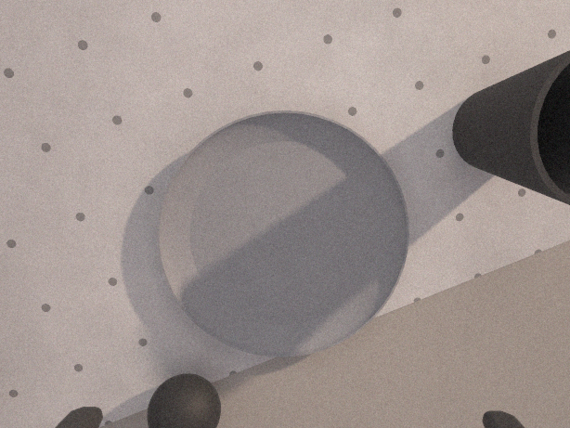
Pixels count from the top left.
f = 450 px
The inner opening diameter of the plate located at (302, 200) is 0.144 meters.
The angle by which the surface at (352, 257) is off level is 0°.
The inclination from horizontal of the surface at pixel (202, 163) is 25°.
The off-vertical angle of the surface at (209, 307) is 67°.
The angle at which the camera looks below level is 80°.
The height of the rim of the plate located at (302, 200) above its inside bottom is 0.010 meters.
